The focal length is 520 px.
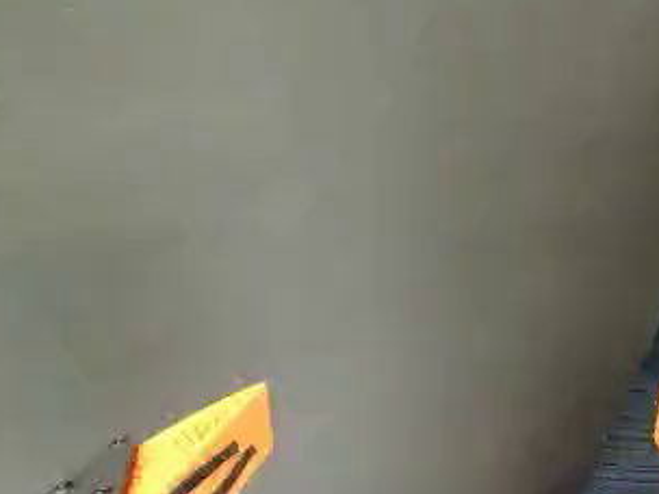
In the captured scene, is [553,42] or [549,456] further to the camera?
[549,456]

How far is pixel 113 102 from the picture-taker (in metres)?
0.307

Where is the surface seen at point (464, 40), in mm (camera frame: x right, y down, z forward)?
(88, -135, 334)

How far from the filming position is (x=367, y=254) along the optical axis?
410mm

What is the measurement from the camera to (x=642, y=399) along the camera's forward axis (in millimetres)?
1149

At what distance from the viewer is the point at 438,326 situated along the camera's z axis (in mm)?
486

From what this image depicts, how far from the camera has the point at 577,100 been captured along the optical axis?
0.385 m

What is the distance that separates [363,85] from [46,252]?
0.679 feet

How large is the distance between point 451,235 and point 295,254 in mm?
129

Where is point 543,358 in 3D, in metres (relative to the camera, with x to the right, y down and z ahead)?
(0.255, 0.136, 0.585)

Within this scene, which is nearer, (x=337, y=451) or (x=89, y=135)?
(x=89, y=135)

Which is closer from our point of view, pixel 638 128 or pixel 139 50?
pixel 139 50

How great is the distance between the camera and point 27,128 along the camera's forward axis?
11.99 inches

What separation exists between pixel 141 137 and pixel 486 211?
253 millimetres

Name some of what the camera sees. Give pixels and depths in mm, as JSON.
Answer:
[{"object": "door", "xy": [287, 124], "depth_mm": 336}]

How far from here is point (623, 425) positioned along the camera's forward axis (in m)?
1.099

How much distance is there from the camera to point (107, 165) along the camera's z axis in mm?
324

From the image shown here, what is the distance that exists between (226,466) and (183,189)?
20.9cm
